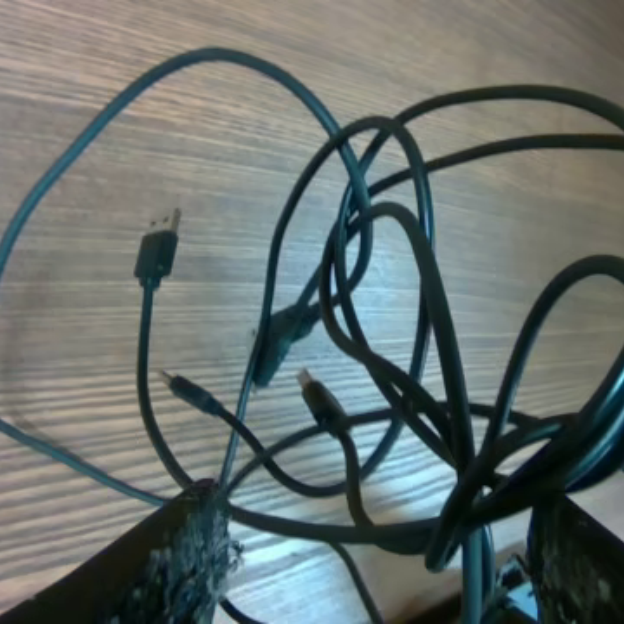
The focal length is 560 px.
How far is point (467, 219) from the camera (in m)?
0.43
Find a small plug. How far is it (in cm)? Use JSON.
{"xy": [160, 241], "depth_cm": 28.3}
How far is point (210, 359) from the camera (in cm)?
31.0
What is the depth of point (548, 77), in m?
0.47
